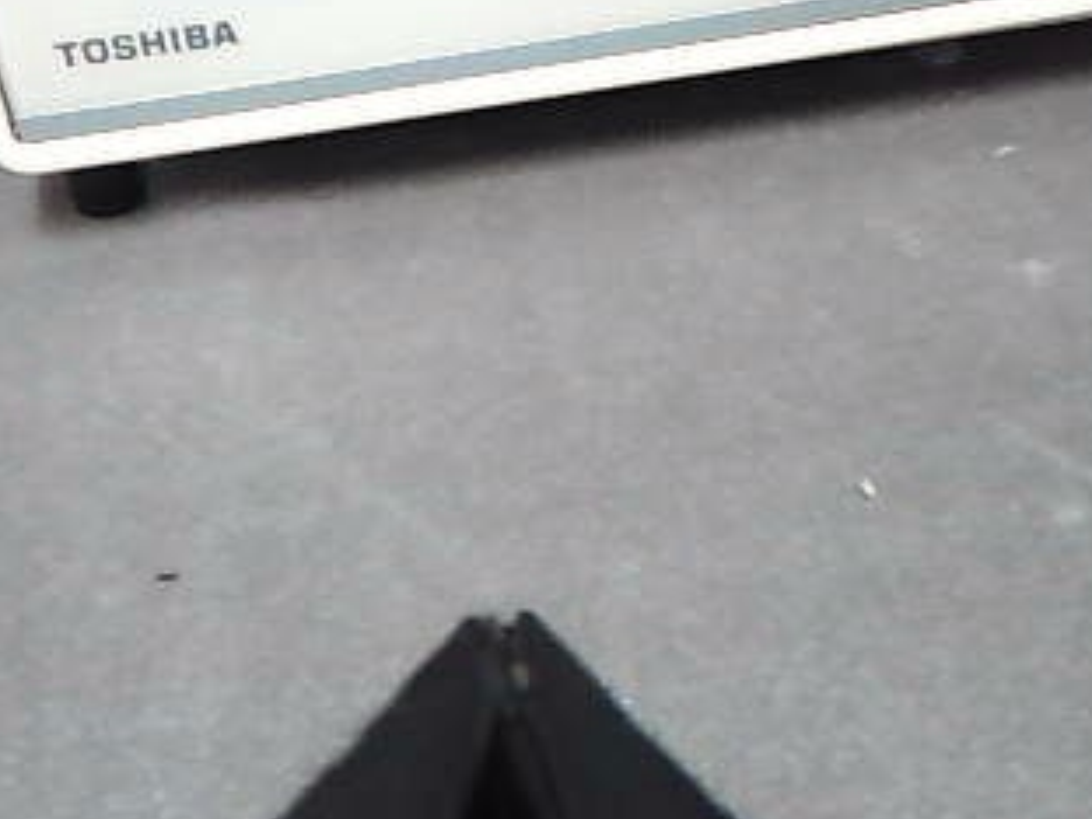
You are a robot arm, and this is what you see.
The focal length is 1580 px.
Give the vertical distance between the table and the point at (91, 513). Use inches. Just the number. 0.0
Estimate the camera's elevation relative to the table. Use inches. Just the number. 8.0
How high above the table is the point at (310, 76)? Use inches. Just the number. 1.5
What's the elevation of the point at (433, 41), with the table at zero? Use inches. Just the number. 1.7
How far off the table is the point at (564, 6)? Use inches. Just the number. 1.8
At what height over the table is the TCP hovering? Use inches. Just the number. 4.2
